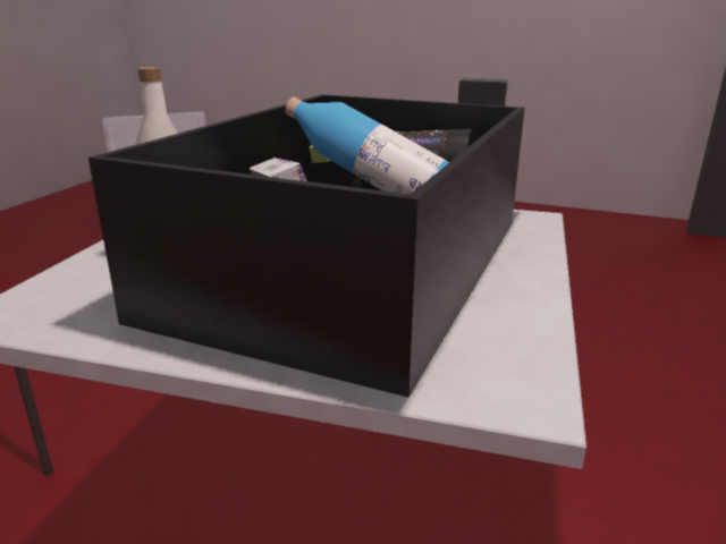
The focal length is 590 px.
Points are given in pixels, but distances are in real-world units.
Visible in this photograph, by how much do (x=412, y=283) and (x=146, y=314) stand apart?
0.364m

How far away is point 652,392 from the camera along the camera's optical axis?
2167 mm

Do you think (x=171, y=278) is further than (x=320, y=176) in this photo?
No

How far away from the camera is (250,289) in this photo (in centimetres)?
66.5

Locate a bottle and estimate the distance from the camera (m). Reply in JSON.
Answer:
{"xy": [365, 146], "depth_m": 0.900}

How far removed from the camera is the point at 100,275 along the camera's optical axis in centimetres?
91.5

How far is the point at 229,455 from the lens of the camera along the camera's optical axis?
6.086ft

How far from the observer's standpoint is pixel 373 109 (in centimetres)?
114.8

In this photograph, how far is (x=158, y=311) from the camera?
73.7 cm

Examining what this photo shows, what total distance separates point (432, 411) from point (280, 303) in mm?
201

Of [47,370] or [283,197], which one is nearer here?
[283,197]

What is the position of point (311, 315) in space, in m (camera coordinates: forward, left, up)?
(0.644, 0.056, -0.047)

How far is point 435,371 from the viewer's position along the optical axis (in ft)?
2.233

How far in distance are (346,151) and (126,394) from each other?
5.265 feet

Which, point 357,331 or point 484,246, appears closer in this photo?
point 357,331

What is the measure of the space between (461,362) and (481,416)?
10.2 cm

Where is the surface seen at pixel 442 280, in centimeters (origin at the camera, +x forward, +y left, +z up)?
(68.9, -9.3, -1.0)

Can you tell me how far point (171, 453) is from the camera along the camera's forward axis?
1858 mm
